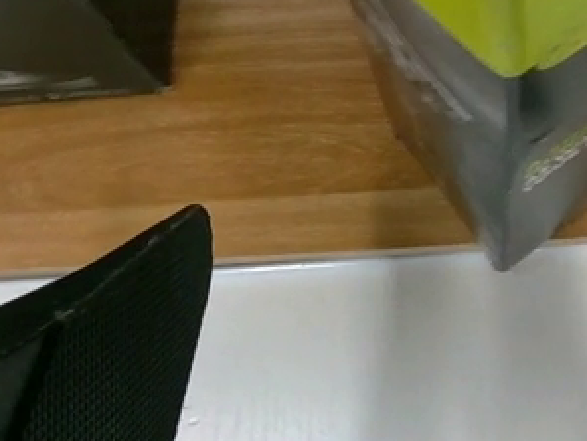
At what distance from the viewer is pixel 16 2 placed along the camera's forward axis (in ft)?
0.674

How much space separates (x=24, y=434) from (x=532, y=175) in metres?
0.091

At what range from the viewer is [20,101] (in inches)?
10.61

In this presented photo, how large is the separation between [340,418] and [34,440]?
0.504 feet

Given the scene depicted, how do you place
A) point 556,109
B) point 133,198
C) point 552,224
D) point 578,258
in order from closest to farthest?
1. point 556,109
2. point 552,224
3. point 578,258
4. point 133,198

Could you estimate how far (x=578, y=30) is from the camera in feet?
0.287

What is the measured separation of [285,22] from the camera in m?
0.256

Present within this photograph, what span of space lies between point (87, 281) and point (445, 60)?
5.9 centimetres

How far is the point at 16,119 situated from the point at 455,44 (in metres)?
0.208

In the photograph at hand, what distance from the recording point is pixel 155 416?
128 mm

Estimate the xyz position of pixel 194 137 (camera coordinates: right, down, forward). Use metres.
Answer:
(-0.031, -0.027, 0.254)

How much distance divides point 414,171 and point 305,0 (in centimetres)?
7.1

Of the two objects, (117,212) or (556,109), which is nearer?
(556,109)

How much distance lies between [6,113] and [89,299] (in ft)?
0.607

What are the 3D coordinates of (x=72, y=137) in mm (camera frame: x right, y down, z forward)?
(-71, -28, 265)

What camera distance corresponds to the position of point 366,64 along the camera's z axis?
0.246 m

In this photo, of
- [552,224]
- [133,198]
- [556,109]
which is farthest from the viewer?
[133,198]

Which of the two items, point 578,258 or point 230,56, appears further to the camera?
point 230,56

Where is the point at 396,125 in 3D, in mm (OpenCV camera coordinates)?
(30, -28, 224)

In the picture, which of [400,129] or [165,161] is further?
[165,161]

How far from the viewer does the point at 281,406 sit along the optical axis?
240 mm

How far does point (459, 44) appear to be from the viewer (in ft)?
0.309

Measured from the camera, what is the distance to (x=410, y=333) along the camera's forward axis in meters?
0.236
